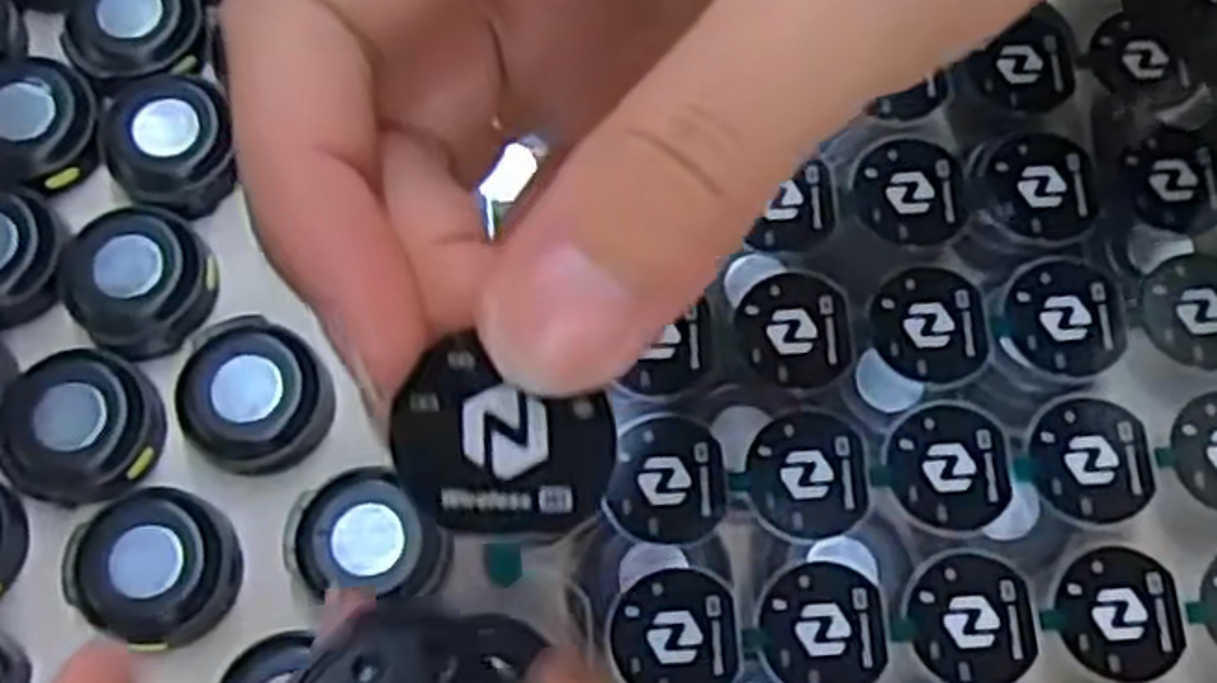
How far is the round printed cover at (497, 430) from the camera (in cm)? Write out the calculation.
Endpoints: (388, 432), (617, 432)
Real size ≈ 2.4 cm
Size in the image = 617 - 388 = 229 px
Focal length ≈ 1190 px
Distance = focal length · real size / size in the image = 1190 · 2.4 / 229 = 12.5 cm
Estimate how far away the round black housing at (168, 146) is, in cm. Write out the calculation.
Endpoints: (187, 74), (187, 218)
Real size ≈ 3.1 cm
Size in the image = 218 - 74 = 144 px
Distance = focal length · real size / size in the image = 1190 · 3.1 / 144 = 25.6 cm
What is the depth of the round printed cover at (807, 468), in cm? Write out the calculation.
Endpoints: (806, 411), (806, 540)
Real size ≈ 2.5 cm
Size in the image = 540 - 411 = 129 px
Distance = focal length · real size / size in the image = 1190 · 2.5 / 129 = 23.1 cm
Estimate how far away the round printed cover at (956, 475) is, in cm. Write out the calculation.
Endpoints: (948, 403), (948, 531)
Real size ≈ 2.5 cm
Size in the image = 531 - 403 = 128 px
Distance = focal length · real size / size in the image = 1190 · 2.5 / 128 = 23.2 cm
